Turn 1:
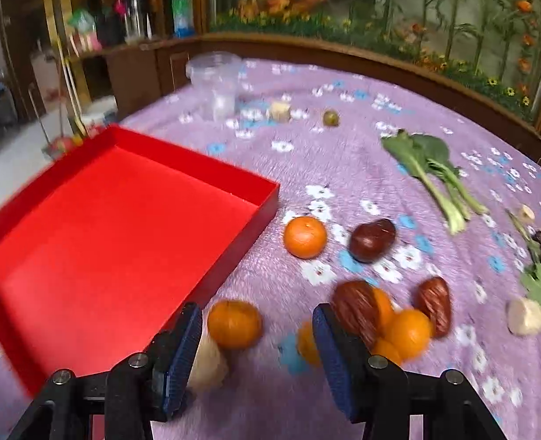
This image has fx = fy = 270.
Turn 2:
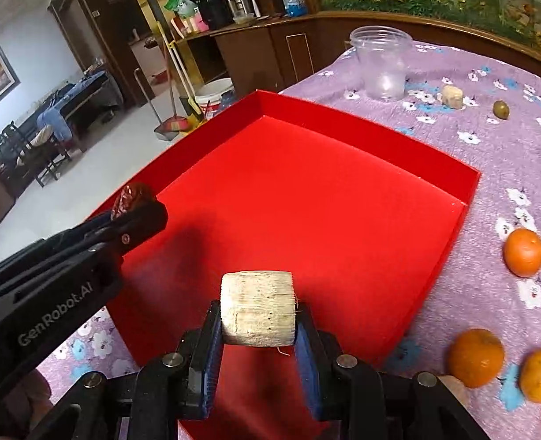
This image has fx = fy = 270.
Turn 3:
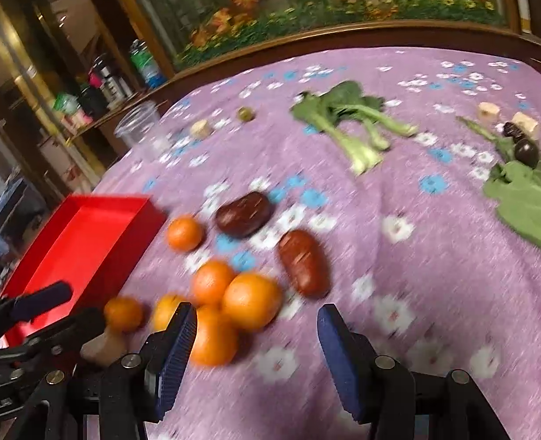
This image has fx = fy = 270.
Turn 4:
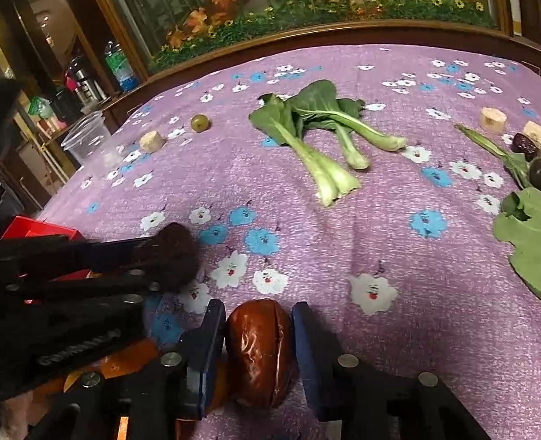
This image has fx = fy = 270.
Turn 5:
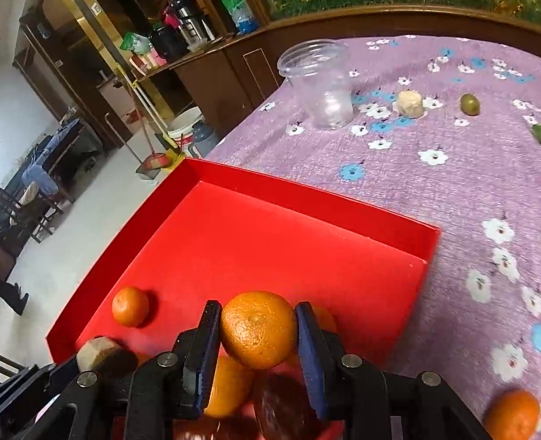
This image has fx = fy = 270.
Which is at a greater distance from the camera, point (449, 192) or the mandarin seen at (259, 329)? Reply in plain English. Ranking point (449, 192) and the mandarin seen at (259, 329) by depth, the farther comes out as point (449, 192).
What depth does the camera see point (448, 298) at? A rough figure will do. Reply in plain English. The estimated depth of point (448, 298) from the camera is 0.13 meters.
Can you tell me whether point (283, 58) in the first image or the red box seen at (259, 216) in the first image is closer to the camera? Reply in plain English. For point (283, 58) in the first image versus the red box seen at (259, 216) in the first image, closer to the camera is the red box seen at (259, 216) in the first image.
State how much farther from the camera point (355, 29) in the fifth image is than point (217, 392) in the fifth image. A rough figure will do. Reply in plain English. Seen from the camera, point (355, 29) in the fifth image lies further off than point (217, 392) in the fifth image by about 0.79 meters.
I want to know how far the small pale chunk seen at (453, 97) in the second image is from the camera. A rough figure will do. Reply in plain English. The distance from the camera to the small pale chunk seen at (453, 97) in the second image is 0.25 meters.
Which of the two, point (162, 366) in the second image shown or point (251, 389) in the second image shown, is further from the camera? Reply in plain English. Comparing point (162, 366) in the second image shown with point (251, 389) in the second image shown, the object at greater depth is point (251, 389) in the second image shown.
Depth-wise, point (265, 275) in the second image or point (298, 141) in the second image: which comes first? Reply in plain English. Comparing point (265, 275) in the second image and point (298, 141) in the second image, the smaller distance from the camera belongs to point (265, 275) in the second image.
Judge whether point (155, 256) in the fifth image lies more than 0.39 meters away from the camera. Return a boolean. False
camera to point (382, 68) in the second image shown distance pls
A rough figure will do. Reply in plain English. Seen from the camera, point (382, 68) in the second image shown lies at a depth of 0.26 meters.
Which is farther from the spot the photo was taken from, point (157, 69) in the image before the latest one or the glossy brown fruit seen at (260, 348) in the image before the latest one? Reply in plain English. Of point (157, 69) in the image before the latest one and the glossy brown fruit seen at (260, 348) in the image before the latest one, the camera is farther from point (157, 69) in the image before the latest one.
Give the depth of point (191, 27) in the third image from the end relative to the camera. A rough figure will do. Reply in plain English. The depth of point (191, 27) in the third image from the end is 1.11 meters.
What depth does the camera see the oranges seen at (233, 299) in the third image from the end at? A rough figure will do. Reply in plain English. The oranges seen at (233, 299) in the third image from the end is at a depth of 0.15 meters.
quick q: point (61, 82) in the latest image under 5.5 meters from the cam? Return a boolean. True
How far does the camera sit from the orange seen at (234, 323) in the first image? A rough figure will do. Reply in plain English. The depth at the orange seen at (234, 323) in the first image is 0.14 meters.
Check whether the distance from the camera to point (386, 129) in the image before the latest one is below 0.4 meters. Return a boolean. True
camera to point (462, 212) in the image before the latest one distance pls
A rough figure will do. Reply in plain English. The distance between the camera and point (462, 212) in the image before the latest one comes out to 0.14 meters.
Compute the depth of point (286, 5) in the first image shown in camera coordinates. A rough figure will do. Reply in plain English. The range from the camera to point (286, 5) in the first image shown is 0.96 meters.
